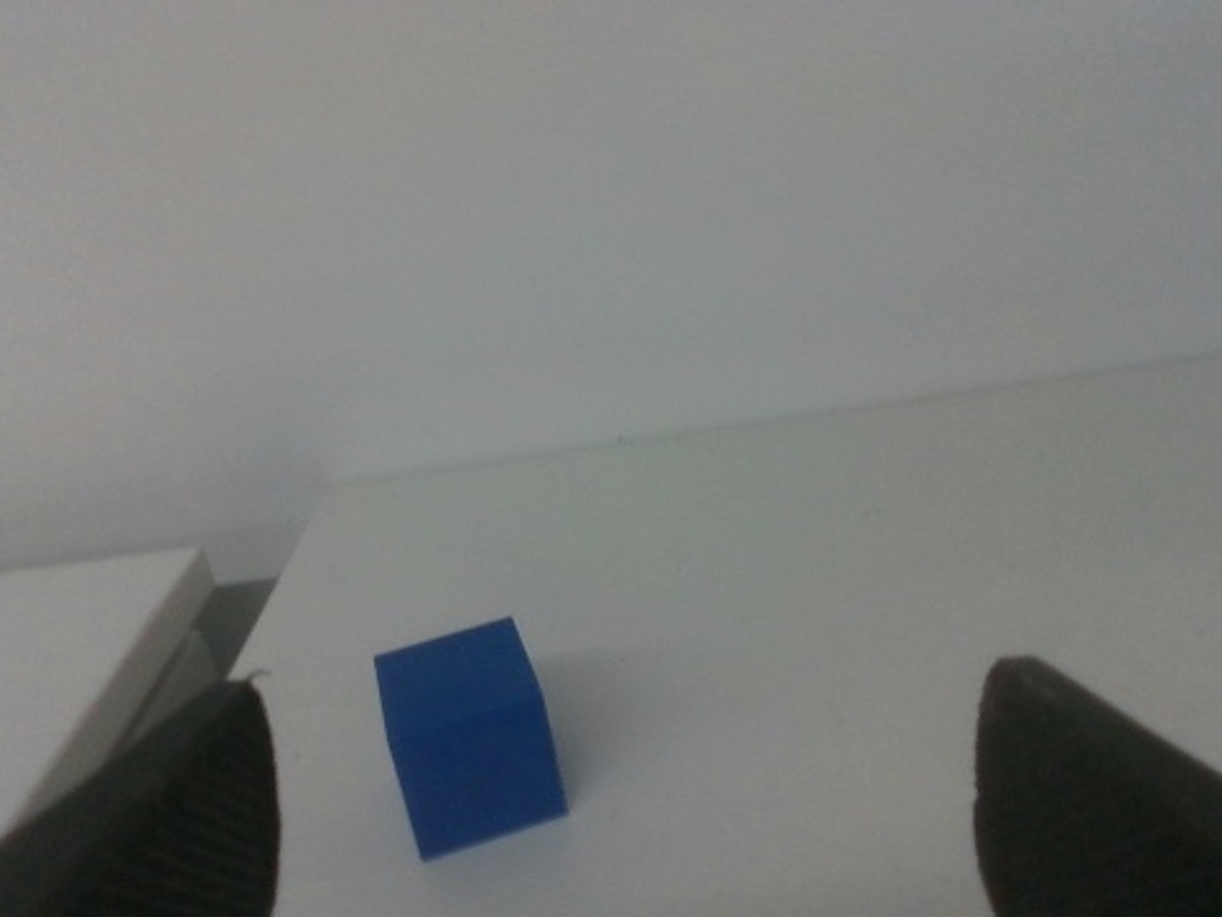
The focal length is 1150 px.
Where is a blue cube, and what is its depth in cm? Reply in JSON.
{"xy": [467, 734], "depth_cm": 35.9}
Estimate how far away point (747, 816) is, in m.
0.37
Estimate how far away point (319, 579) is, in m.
0.56
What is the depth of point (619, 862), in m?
0.37
